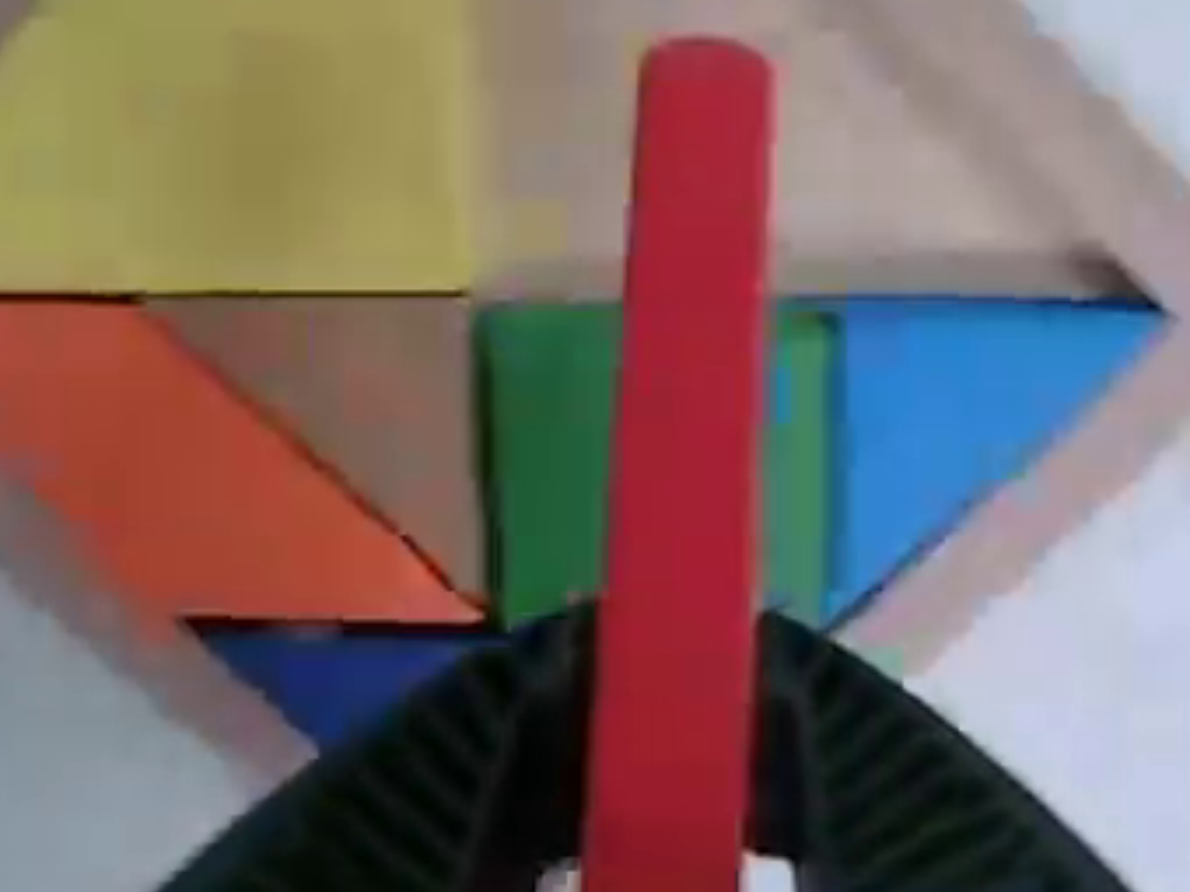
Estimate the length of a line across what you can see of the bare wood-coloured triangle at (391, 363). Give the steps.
Physical span ≈ 2.2 cm
Endpoints: (313, 451), (452, 297)
Span in the image = √((452 − 313)² + (451 − 297)²) = 207 px
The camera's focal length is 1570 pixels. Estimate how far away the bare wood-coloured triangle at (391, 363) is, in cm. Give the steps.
Distance = focal length × physical span / span in the image = 1570 × 2.2 / 207 = 16.7 cm
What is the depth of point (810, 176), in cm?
16.2
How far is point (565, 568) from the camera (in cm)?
16.9
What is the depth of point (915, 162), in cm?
16.0
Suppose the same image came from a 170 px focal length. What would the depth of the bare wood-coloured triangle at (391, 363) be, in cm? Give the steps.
Distance = focal length × physical span / span in the image = 170 × 2.2 / 207 = 1.8 cm
